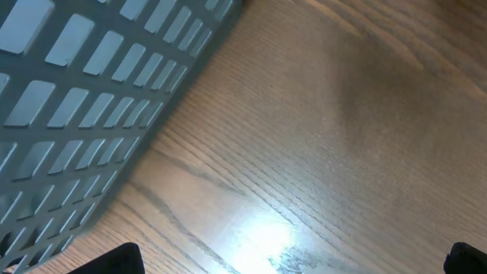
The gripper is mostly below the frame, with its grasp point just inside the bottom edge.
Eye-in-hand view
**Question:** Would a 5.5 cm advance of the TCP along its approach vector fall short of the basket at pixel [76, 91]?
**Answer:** yes

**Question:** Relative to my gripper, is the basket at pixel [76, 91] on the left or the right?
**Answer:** left

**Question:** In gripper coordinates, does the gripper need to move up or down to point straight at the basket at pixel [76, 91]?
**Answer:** up

